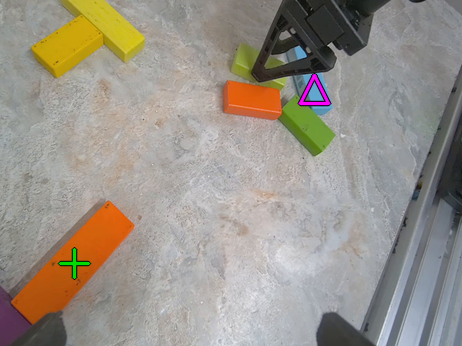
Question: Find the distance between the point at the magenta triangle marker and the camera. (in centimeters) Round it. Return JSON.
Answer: {"estimate_cm": 30}

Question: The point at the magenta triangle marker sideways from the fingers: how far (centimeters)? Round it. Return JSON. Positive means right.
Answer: {"right_cm": 13}

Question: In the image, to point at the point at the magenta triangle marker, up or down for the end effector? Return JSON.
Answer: {"estimate": "up"}

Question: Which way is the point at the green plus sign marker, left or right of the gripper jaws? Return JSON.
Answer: {"estimate": "left"}

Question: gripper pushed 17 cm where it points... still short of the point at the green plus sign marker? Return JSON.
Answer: {"estimate": false}

